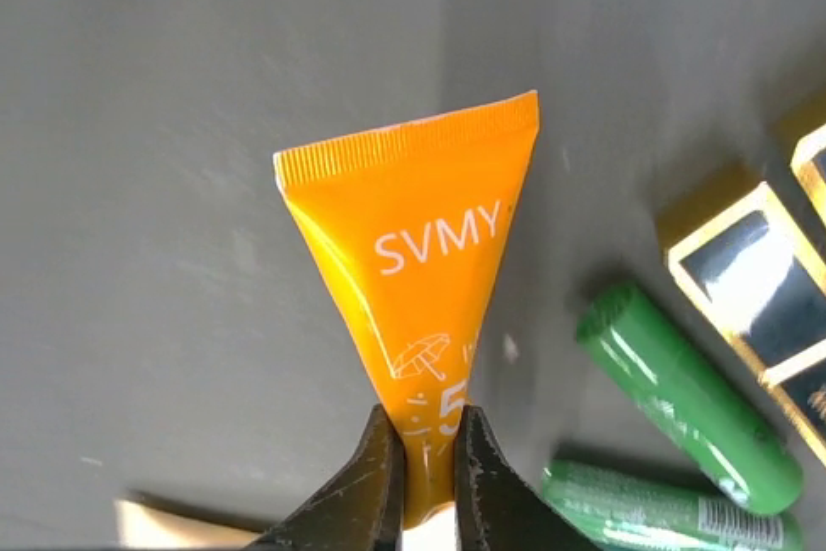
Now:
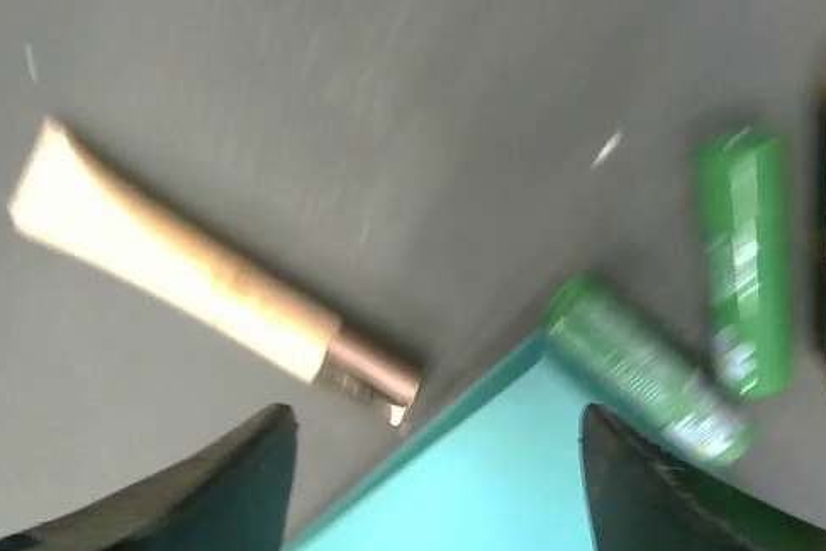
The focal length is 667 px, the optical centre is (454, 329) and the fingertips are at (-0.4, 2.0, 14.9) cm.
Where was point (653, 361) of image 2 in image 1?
[652, 514]
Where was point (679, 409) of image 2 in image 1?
[704, 546]
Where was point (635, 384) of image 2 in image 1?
[646, 539]
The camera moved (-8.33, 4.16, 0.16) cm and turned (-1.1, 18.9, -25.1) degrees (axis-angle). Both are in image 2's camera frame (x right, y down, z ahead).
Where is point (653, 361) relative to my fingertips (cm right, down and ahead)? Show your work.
In image 1: (652, 514)
Lens distortion: small
Without the rotation = (652, 514) rotated by (1.1, -18.9, 25.1) degrees = (342, 514)
Shift in x = 342 - 653 = -311 px
Pixels from centre = 342 - 454 = -112 px
Depth = (focal length * move right - pixels from centre * move ahead) / shift = (667 * (-8.33) - (-112) * 0.16) / (-311) = (-5556.11 - (-17.92)) / (-311) = -5538.19 / (-311) = 17.8 cm
Right of the camera = (x - centre x) * depth / focal length = (653 - 454) * 17.8 / 667 = 5.3 cm
Down from the camera = (y - centre y) * depth / focal length = (361 - 329) * 17.8 / 667 = 0.9 cm
Offset = (right, down, depth) - fingertips = (5.3, 0.9, 17.8) - (-0.4, 2.0, 14.9) = (5.7, -1.1, 2.9) cm
Would closing now pinch that exact spot? no
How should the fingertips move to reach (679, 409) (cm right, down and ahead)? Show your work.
In image 1: (704, 546)
Lens distortion: small
Without the rotation = (704, 546) rotated by (1.1, -18.9, 25.1) degrees = (374, 559)
Shift in x = 374 - 679 = -305 px
Pixels from centre = 374 - 454 = -80 px
Depth = (focal length * move right - pixels from centre * move ahead) / shift = (667 * (-8.33) - (-80) * 0.16) / (-305) = (-5556.11 - (-12.8)) / (-305) = -5543.31 / (-305) = 18.2 cm
Right of the camera = (x - centre x) * depth / focal length = (679 - 454) * 18.2 / 667 = 6.1 cm
Down from the camera = (y - centre y) * depth / focal length = (409 - 329) * 18.2 / 667 = 2.2 cm
Offset = (right, down, depth) - fingertips = (6.1, 2.2, 18.2) - (-0.4, 2.0, 14.9) = (6.5, 0.2, 3.3) cm
Would closing now pinch that exact spot? no
